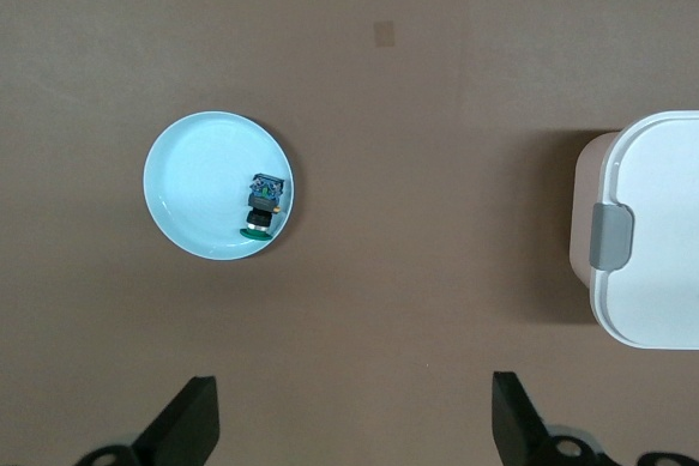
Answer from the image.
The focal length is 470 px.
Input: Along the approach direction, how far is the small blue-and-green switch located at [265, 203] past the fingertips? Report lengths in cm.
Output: Approx. 39.8 cm
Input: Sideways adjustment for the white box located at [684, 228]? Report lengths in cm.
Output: Right: 29.3 cm
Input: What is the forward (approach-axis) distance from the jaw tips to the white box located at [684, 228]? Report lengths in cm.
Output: Approx. 27.9 cm
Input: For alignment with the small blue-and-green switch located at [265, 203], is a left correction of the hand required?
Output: Yes
